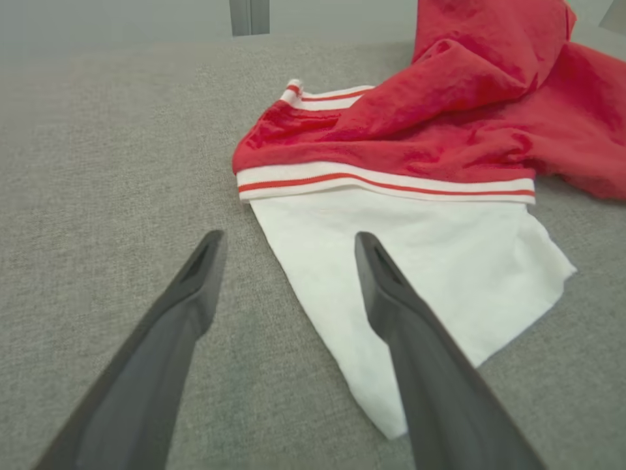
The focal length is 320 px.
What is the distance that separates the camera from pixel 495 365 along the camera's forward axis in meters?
0.142

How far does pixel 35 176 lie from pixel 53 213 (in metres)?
0.038

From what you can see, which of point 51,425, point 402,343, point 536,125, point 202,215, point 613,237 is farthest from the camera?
point 536,125

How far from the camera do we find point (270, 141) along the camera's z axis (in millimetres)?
184

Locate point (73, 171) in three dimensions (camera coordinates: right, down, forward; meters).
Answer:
(-0.143, -0.038, 0.173)

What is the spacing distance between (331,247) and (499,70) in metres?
0.157

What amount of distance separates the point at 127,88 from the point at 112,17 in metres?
0.432

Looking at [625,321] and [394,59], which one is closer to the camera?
[625,321]

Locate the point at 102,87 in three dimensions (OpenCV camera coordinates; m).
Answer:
(-0.172, -0.121, 0.237)

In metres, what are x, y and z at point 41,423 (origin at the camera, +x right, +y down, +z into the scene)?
(-0.099, 0.070, 0.105)

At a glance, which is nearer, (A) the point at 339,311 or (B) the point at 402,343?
(B) the point at 402,343

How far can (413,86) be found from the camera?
192 millimetres

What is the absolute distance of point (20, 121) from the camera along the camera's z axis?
202 millimetres

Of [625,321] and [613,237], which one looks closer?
[625,321]

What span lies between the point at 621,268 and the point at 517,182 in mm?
68

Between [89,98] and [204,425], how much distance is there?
249mm

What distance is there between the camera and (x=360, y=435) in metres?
0.121

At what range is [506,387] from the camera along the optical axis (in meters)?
0.138

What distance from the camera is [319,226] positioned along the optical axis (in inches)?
6.43

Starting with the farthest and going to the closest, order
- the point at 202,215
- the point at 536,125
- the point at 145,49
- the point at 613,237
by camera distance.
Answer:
the point at 145,49 > the point at 536,125 > the point at 613,237 > the point at 202,215

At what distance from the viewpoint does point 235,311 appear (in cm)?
13.7

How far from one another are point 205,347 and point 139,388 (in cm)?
7.1

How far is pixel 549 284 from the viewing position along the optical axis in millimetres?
163
